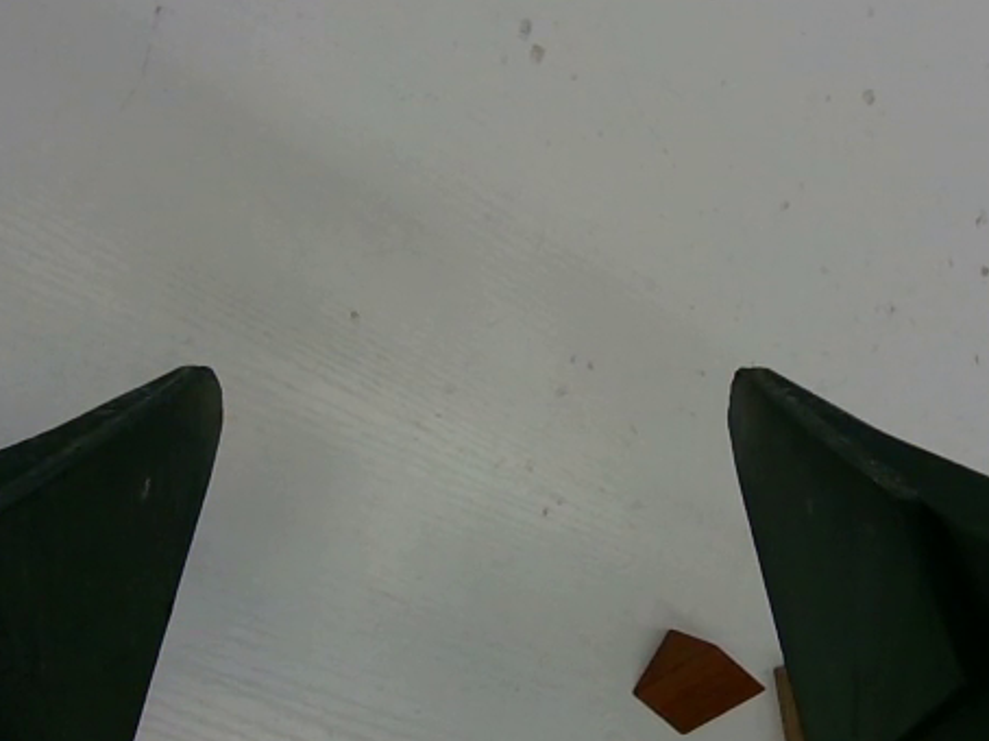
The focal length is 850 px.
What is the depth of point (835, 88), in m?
0.413
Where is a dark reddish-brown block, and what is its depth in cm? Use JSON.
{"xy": [696, 683], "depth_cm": 32.2}
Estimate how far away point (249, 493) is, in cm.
28.1
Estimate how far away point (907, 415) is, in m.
0.400
